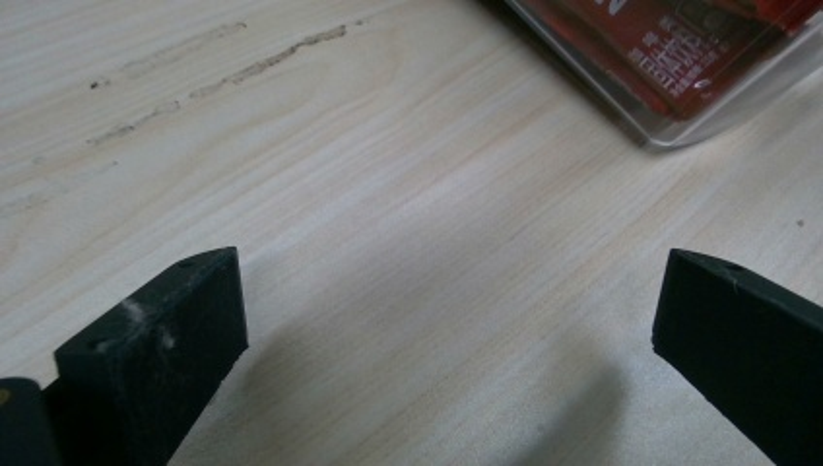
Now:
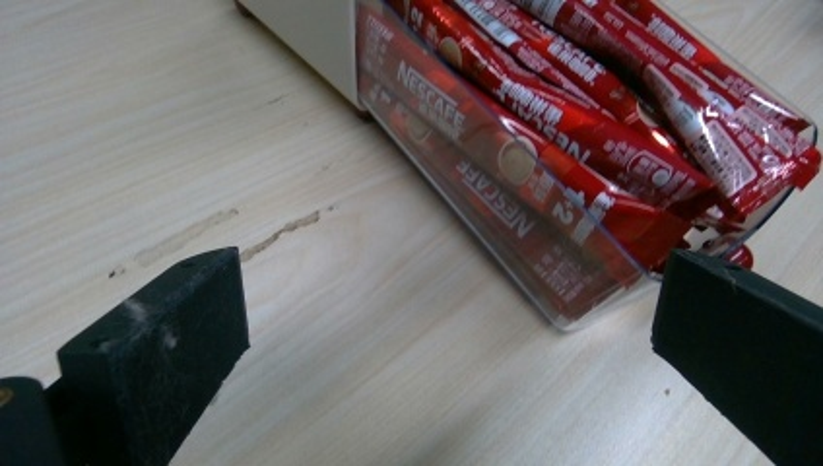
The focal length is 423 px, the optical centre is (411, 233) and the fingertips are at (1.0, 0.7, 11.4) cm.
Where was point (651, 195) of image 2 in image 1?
out of view
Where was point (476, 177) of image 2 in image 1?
out of view
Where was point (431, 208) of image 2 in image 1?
[485, 23]
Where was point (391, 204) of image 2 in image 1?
[434, 19]
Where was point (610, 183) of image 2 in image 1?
out of view
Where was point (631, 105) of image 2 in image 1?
out of view
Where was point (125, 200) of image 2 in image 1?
[108, 13]
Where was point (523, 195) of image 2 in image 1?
out of view
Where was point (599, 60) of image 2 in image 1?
out of view
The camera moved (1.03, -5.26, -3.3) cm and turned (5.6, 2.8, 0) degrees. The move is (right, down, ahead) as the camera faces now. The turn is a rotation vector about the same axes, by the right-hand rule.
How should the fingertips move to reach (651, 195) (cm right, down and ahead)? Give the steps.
In image 1: out of view, so can't triangulate
Depth: about 13.2 cm
Right of the camera = (x - centre x) * depth / focal length = (651 - 411) * 13.2 / 423 = 7.5 cm
Down from the camera = (y - centre y) * depth / focal length = (195 - 233) * 13.2 / 423 = -1.2 cm
From the fingertips = (right, down, depth) - fingertips = (7.5, -1.2, 13.2) - (1.0, 0.7, 11.4) = (6.5, -1.9, 1.8) cm
Between the fingers? no
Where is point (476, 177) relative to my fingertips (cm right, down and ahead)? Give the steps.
In image 1: out of view, so can't triangulate
Depth: about 16.8 cm
Right of the camera = (x - centre x) * depth / focal length = (476 - 411) * 16.8 / 423 = 2.6 cm
Down from the camera = (y - centre y) * depth / focal length = (177 - 233) * 16.8 / 423 = -2.2 cm
From the fingertips = (right, down, depth) - fingertips = (2.6, -2.2, 16.8) - (1.0, 0.7, 11.4) = (1.6, -2.9, 5.4) cm
Between the fingers? no
